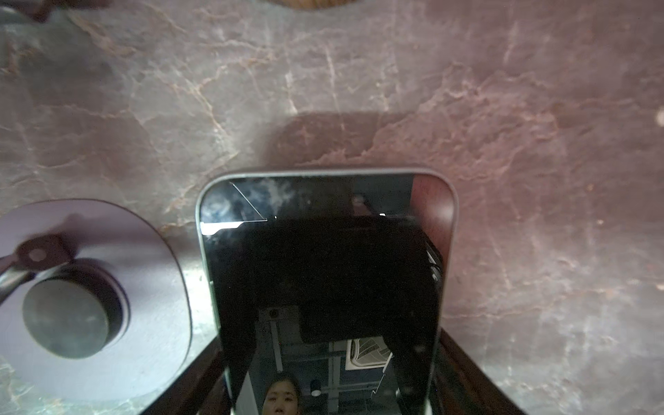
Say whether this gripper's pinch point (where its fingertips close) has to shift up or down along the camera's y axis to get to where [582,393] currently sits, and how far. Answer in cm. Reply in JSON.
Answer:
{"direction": "down", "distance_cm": 3.0}

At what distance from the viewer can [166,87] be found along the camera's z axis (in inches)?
3.20

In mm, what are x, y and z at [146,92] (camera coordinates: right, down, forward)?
(-63, -36, 81)

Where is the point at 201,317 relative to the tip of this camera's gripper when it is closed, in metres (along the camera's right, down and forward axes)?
(-0.051, -0.006, 0.002)

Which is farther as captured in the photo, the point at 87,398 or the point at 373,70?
the point at 87,398

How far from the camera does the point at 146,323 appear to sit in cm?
9.7

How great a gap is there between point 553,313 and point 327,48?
134 mm

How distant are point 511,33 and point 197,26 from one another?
10.6 centimetres

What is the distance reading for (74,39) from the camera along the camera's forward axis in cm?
7.8

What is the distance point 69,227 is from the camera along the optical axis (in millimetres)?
89

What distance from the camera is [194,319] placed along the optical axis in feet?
0.316

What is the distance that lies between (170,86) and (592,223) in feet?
0.542

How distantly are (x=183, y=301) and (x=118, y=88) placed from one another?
77 millimetres

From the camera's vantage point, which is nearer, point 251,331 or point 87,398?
point 251,331

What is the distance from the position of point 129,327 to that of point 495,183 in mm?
156

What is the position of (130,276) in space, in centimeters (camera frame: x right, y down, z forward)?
(-7.9, 2.8, 9.3)

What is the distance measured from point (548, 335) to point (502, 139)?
0.268 feet

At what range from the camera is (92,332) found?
0.090 m

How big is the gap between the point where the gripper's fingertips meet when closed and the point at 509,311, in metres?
0.077

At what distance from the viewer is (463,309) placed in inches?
3.81

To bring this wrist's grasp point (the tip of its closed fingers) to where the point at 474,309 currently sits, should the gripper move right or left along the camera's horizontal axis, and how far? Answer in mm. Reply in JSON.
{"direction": "right", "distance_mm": 62}

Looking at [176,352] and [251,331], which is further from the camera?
[176,352]

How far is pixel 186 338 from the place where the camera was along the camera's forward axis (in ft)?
0.321

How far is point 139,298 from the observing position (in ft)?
0.310

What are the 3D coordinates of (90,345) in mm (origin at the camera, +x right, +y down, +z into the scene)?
(-93, 53, 91)
